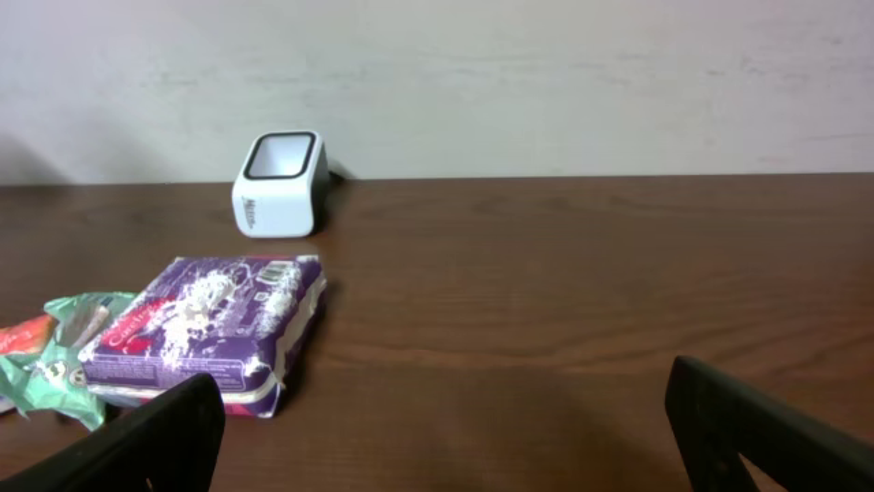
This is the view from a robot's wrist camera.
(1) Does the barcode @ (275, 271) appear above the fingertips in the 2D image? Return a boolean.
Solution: true
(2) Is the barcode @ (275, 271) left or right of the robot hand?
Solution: left
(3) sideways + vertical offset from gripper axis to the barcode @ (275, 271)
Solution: left by 0.122m / down by 0.088m
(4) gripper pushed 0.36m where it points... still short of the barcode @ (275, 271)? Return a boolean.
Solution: false
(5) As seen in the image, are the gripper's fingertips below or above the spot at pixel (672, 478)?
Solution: above
